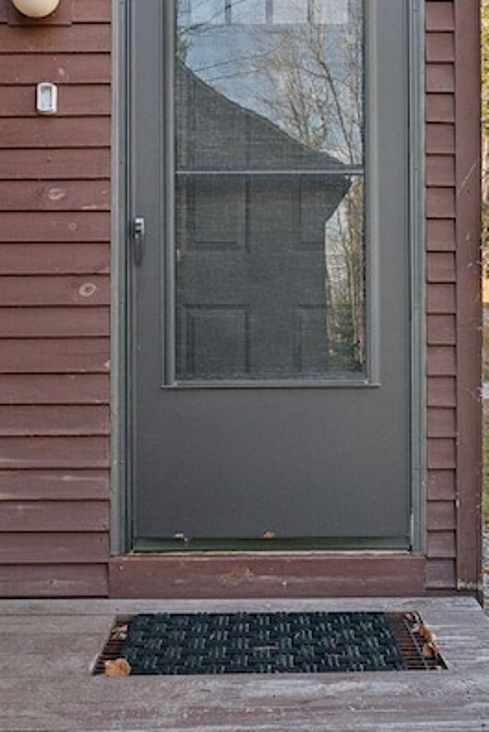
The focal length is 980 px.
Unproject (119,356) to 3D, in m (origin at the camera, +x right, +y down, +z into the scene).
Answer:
(-0.39, -0.04, 3.11)

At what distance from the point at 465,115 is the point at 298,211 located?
615 millimetres

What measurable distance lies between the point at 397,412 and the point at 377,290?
0.39m

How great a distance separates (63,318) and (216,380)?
1.72 ft

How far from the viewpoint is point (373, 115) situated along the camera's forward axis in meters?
3.07

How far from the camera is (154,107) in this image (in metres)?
3.07

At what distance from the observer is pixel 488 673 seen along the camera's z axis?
2547 mm

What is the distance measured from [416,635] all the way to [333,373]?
82 cm

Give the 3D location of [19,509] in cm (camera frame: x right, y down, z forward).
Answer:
(-71, 45, 318)

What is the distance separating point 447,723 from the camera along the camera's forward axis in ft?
7.45

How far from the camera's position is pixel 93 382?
312 cm

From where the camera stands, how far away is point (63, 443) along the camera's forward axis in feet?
10.3

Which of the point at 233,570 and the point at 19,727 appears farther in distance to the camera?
the point at 233,570

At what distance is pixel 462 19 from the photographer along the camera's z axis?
303 centimetres

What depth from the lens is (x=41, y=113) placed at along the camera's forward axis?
3069 millimetres

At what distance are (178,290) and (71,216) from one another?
0.41 metres

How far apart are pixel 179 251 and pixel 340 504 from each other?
95 centimetres

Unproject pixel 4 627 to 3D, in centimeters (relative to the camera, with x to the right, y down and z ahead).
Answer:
(-69, 75, 294)

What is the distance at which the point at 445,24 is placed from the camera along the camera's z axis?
9.93ft
